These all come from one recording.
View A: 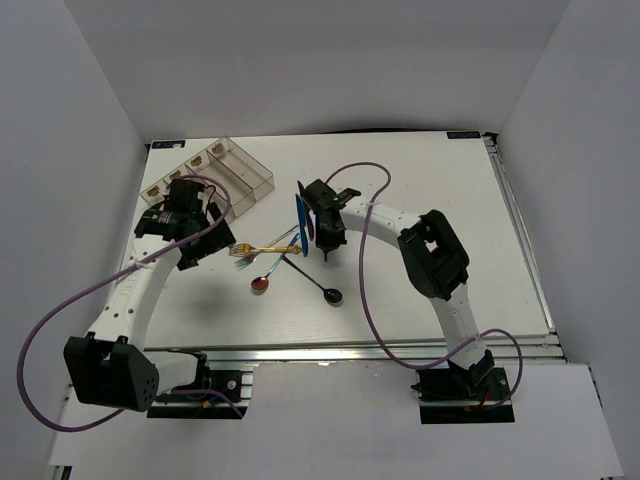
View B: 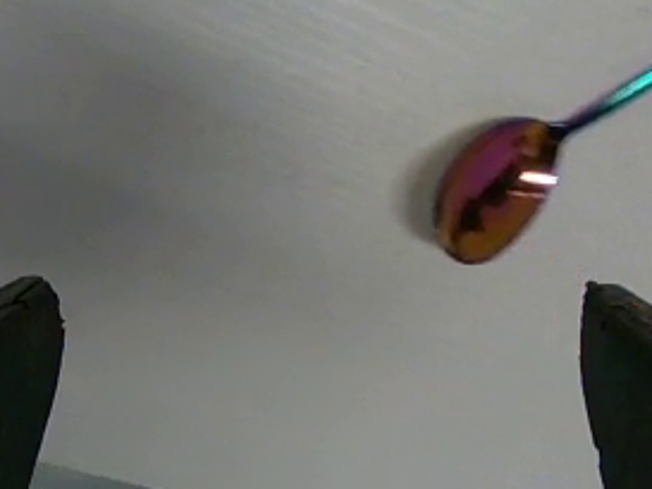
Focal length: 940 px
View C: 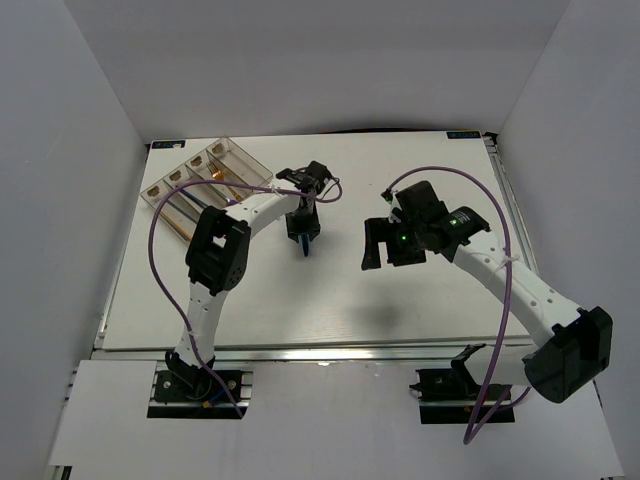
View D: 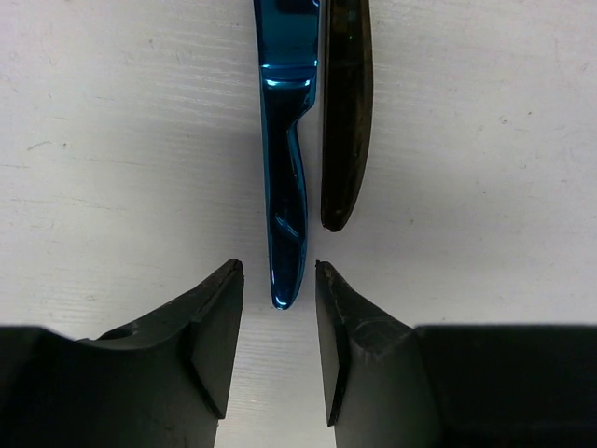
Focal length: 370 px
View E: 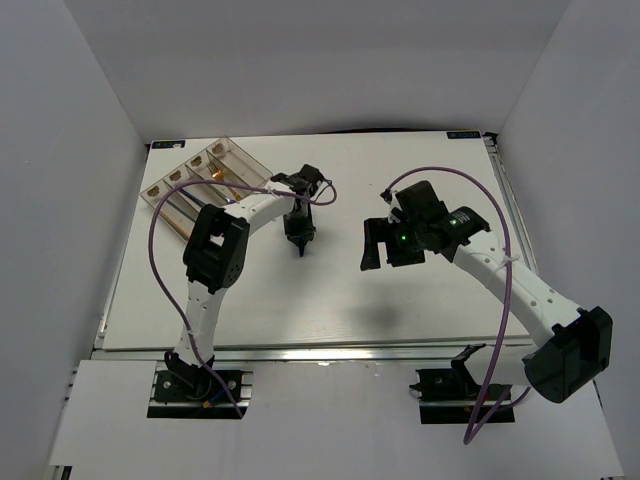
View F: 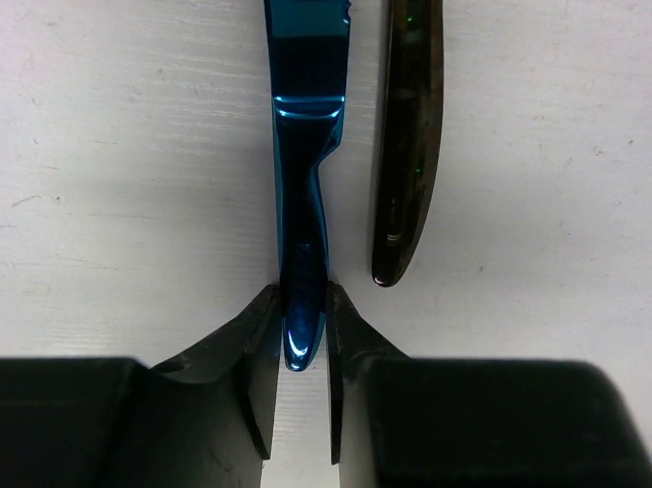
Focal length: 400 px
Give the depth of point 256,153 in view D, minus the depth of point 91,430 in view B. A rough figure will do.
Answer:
-197 mm.
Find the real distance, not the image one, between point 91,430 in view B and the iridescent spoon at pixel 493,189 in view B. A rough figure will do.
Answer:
~165 mm.
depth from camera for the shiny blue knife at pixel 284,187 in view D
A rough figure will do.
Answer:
~146 mm.
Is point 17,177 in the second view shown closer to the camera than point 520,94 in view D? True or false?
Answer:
False.
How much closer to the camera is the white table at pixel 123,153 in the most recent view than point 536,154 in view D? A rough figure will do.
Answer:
25 mm.
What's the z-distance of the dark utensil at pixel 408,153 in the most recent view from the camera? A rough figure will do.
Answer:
~112 mm.
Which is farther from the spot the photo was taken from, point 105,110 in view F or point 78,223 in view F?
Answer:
Point 78,223 in view F.
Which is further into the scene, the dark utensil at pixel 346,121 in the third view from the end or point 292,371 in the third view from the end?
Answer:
Point 292,371 in the third view from the end.
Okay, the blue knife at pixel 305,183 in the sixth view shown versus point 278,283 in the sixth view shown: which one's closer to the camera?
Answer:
The blue knife at pixel 305,183 in the sixth view shown.
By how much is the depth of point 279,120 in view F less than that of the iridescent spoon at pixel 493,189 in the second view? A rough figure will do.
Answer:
185 mm.
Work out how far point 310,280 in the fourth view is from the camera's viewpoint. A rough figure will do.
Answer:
~178 mm.
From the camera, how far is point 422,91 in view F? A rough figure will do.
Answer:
~102 mm.
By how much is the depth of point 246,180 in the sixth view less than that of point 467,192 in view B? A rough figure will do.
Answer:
168 mm.
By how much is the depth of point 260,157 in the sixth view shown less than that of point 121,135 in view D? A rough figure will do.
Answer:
21 mm.
